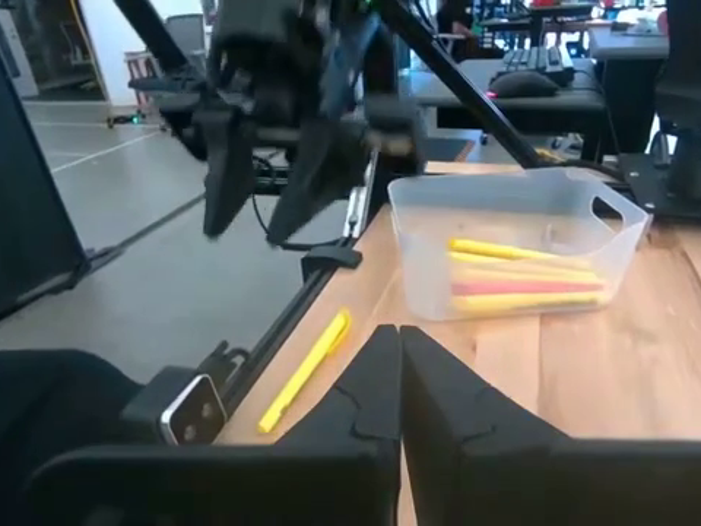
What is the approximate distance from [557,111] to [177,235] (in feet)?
7.099

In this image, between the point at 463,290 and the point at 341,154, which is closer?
the point at 341,154

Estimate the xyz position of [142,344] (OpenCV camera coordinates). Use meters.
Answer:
(-0.758, 0.296, 1.730)

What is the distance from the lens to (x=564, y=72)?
2.954ft

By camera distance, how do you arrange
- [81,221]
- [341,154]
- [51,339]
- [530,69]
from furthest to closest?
[81,221], [51,339], [530,69], [341,154]

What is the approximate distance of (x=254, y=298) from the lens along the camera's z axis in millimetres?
1943

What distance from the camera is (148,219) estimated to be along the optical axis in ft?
9.062

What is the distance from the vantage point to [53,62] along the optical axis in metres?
5.318

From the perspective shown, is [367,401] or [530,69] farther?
[530,69]

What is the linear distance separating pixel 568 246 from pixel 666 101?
18.5 cm

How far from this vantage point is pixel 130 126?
475.3cm

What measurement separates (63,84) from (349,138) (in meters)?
6.436

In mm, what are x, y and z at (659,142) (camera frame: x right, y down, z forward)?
(399, -156, 607)

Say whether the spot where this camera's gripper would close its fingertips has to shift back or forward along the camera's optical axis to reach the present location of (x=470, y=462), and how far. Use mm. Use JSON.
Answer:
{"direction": "back", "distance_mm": 51}

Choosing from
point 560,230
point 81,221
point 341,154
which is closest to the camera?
point 341,154

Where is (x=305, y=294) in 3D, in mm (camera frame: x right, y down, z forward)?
(-42, 30, 449)

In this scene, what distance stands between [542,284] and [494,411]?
1.253 feet

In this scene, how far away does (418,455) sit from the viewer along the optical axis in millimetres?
83

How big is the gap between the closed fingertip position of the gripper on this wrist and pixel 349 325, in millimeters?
295

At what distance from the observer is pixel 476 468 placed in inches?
2.23

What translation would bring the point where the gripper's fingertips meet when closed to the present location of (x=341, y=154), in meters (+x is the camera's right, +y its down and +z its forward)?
(-0.017, -0.085, 0.179)

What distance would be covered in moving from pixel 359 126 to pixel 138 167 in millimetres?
3841

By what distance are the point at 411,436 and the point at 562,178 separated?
0.495 metres

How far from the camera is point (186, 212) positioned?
2821mm

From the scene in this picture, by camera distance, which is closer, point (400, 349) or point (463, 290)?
point (400, 349)

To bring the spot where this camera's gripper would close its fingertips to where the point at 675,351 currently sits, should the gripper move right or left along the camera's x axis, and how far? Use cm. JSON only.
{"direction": "right", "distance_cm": 22.8}

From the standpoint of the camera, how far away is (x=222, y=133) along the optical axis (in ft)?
0.983
